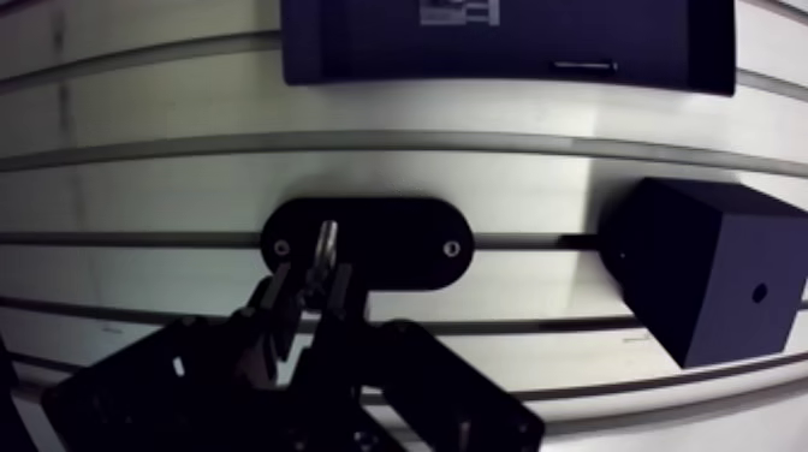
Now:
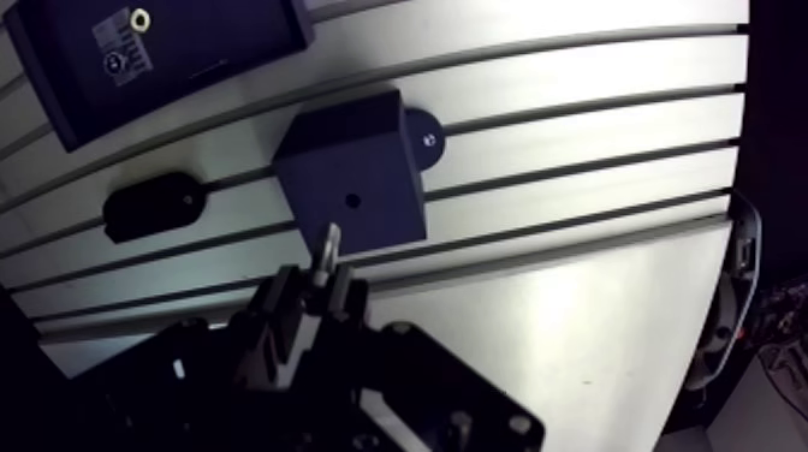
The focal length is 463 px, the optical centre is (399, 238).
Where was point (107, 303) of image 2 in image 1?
hidden
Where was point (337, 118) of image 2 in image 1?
[722, 192]
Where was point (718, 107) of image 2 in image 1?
out of view
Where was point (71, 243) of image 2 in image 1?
[150, 261]
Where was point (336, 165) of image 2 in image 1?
[766, 242]
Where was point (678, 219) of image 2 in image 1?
out of view
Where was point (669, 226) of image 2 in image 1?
out of view
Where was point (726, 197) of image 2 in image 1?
out of view
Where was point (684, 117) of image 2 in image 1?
out of view
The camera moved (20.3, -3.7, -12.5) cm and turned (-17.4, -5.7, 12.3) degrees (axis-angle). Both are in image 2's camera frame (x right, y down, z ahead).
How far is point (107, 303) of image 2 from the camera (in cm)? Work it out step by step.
In image 1: hidden, so can't triangulate
Estimated depth ≈ 41.9 cm
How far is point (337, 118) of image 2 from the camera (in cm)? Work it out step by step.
In image 1: (722, 192)
Lens distortion: too large to triangulate
Estimated depth ≈ 27.7 cm
